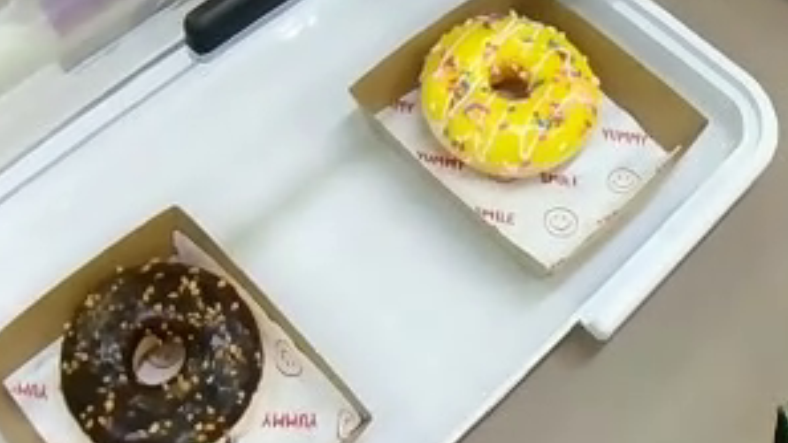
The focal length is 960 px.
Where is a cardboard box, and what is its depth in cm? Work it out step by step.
Location: (547, 218)
Opposite edges: (430, 24), (629, 204)
Apparent size = √((629 - 430)² + (204 - 24)²) = 268 px
Real size ≈ 14.2 cm
Depth = focal length · real size / apparent size = 960 · 14.2 / 268 = 50.9 cm
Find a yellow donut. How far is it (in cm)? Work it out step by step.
Location: (513, 99)
Opposite edges: (446, 33), (570, 157)
Apparent size = √((570 - 446)² + (157 - 33)²) = 175 px
Real size ≈ 9.1 cm
Depth = focal length · real size / apparent size = 960 · 9.1 / 175 = 49.9 cm
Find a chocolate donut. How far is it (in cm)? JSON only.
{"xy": [163, 301], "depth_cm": 40.6}
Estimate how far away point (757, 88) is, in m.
0.523
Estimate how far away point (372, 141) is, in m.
0.503
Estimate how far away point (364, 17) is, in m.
0.546
